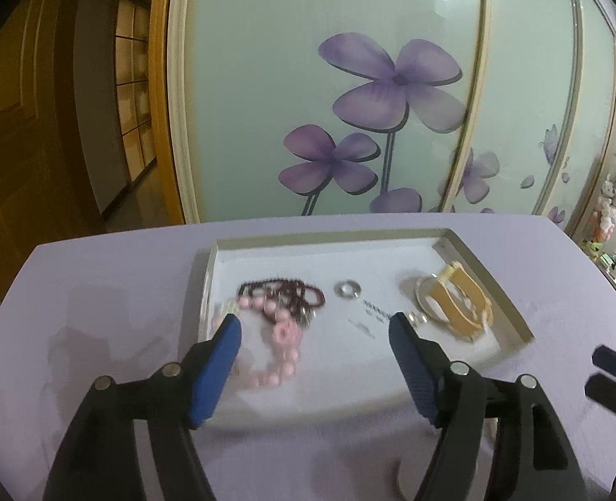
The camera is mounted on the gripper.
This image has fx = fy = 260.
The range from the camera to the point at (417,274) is 10.8 in.
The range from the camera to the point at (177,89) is 17.3 in.
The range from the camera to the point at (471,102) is 22.5 in.
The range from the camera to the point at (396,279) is 10.4 in.
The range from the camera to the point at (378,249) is 11.8 in.
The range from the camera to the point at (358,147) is 25.1 in.
